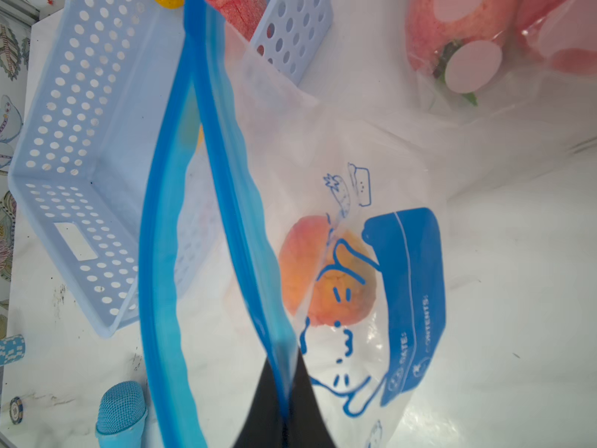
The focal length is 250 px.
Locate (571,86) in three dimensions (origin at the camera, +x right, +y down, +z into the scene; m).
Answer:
(0.171, -0.081, 0.166)

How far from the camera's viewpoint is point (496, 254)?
0.589 ft

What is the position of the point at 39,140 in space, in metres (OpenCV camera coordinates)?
(-0.314, -0.094, 0.278)

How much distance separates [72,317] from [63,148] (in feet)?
0.76

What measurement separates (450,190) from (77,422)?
538 millimetres

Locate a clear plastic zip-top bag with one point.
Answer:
(412, 295)

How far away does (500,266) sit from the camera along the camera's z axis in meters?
0.18

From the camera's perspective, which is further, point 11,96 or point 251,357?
point 11,96

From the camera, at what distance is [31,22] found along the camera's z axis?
44.7cm

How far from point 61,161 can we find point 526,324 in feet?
1.63

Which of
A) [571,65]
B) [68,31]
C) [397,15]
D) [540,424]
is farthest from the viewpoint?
[68,31]

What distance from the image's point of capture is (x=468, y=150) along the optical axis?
185 millimetres

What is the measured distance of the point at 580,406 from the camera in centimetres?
16.6

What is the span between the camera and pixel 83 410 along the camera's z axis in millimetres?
342

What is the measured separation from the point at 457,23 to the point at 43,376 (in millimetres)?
643

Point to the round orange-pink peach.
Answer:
(323, 279)

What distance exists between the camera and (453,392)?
18.8cm

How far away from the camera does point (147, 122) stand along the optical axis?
30.2 centimetres

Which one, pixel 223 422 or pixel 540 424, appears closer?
pixel 540 424
